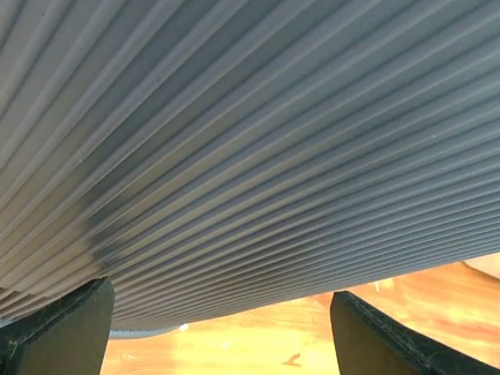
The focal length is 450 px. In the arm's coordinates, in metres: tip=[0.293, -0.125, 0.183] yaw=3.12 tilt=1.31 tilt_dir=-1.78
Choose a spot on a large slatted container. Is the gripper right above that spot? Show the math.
Large slatted container: at (407, 81)
Going straight down, the gripper lands at: (59, 349)
Offset right in the image ~ -0.021 m (measured in the arm's xy plane; from this camera angle, the point appears right of the landing spot)
Offset up in the image ~ 0.020 m
Image right, in the arm's axes = (cos(yaw), sin(yaw)) = (cos(3.12), sin(3.12)) = (-1.000, 0.022)
Image up, in the arm's axes = (-sin(yaw), cos(yaw)) = (-0.022, -1.000)
Move = offset right * image right + offset up * image up = -0.021 * (-1.000, 0.022) + 0.020 * (-0.022, -1.000) = (0.021, -0.020) m
New position = tip + move = (0.293, -0.125) + (0.021, -0.020) = (0.314, -0.145) m
Length of the move = sqrt(0.021**2 + (-0.020)**2) = 0.029 m
Lined up (within 0.02 m)? 0.029 >= 0.02, so no
